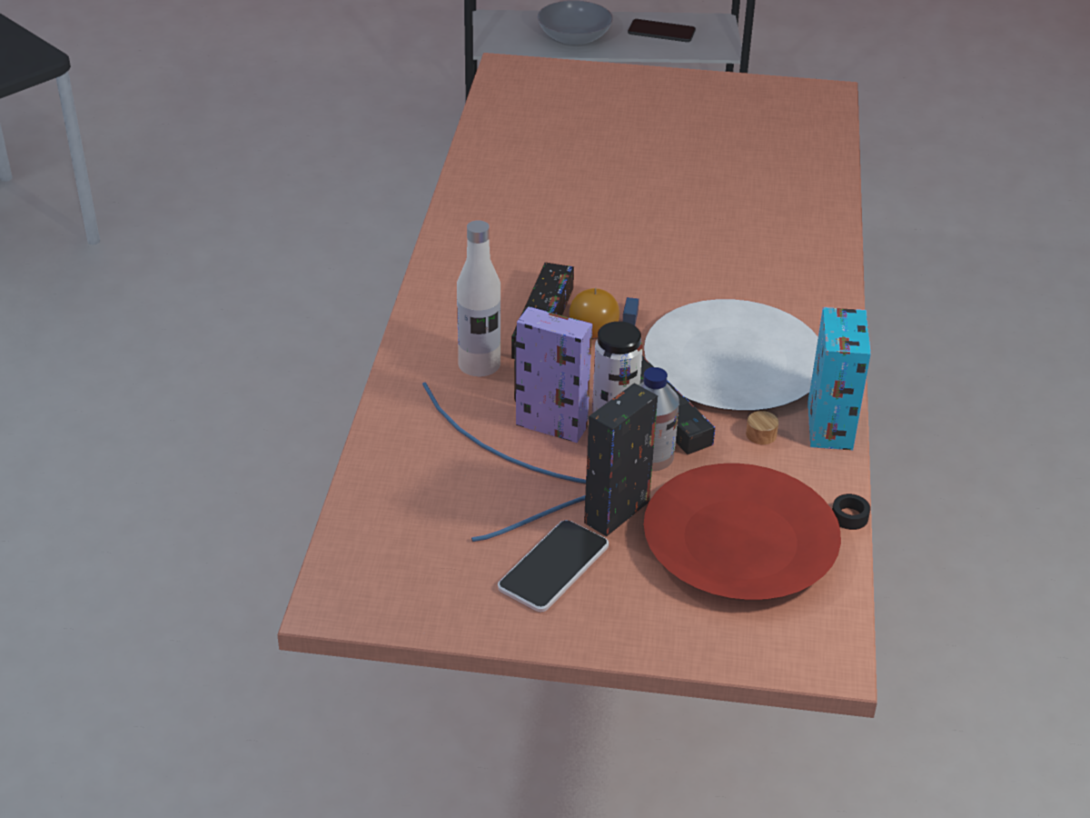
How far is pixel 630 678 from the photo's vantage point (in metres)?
1.86

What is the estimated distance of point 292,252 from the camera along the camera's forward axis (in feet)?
12.13

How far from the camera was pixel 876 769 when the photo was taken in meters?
2.59

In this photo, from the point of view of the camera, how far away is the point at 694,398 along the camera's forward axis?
222.7 centimetres

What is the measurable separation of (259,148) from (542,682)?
73.77 inches

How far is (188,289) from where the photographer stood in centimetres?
357.8

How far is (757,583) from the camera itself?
1964 mm

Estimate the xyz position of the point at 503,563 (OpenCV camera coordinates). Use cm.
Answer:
(-5.1, 19.1, 199.2)

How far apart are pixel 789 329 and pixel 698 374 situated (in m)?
0.17

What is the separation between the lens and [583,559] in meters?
1.99

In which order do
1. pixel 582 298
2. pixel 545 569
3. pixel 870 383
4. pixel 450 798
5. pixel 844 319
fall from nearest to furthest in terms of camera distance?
1. pixel 545 569
2. pixel 844 319
3. pixel 582 298
4. pixel 450 798
5. pixel 870 383

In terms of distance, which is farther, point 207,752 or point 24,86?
point 24,86

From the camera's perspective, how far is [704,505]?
207.3cm

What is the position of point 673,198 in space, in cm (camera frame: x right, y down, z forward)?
(21.1, -34.5, 265.0)

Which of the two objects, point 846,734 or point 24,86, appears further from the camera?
point 24,86

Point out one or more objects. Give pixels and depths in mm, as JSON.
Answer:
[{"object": "box", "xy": [552, 374], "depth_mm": 2115}]

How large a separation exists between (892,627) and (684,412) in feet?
2.84

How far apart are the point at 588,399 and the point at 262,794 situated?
0.88 metres
